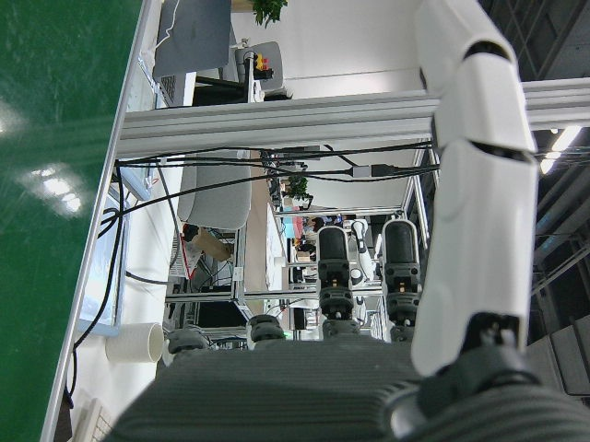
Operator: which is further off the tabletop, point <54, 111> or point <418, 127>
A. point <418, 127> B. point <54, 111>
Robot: A.
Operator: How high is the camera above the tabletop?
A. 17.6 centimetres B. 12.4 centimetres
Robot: A.
